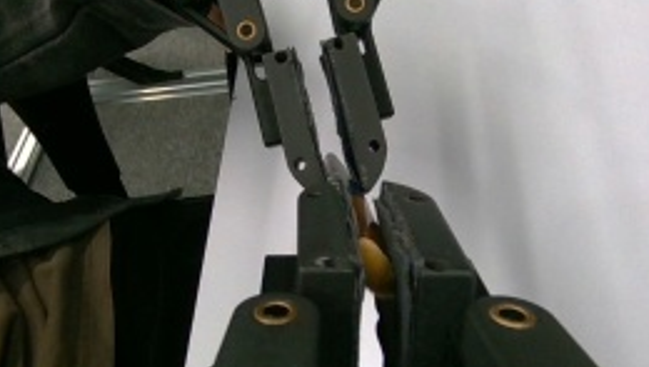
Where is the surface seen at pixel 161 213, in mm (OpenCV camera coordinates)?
(-143, 26, 468)

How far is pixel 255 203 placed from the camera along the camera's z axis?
0.292 meters

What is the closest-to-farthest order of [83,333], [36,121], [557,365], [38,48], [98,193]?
[557,365] < [38,48] < [83,333] < [36,121] < [98,193]

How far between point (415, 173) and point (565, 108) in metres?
0.088

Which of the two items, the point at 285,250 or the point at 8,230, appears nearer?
the point at 285,250

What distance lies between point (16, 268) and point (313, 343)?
1.226 ft

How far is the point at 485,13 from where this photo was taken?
34.5 cm

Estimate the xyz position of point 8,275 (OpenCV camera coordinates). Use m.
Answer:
(-0.219, 0.064, 0.366)

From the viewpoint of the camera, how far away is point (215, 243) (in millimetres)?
282

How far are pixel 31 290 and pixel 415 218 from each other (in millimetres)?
357

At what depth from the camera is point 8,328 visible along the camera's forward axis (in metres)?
0.338

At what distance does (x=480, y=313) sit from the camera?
7.3 centimetres

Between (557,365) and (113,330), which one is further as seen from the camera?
(113,330)

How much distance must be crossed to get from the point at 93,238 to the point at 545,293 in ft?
1.074

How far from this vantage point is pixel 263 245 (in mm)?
276

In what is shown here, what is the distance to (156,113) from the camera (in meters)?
1.248

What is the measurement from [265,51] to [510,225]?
0.550 ft

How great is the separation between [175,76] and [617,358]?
1230mm

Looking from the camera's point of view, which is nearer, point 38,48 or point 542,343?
point 542,343

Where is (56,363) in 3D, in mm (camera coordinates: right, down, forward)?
(-174, 116, 344)

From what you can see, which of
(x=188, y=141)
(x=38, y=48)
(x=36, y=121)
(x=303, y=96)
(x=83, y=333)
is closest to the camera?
(x=303, y=96)

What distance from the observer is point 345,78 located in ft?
0.451

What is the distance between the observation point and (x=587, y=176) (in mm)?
266
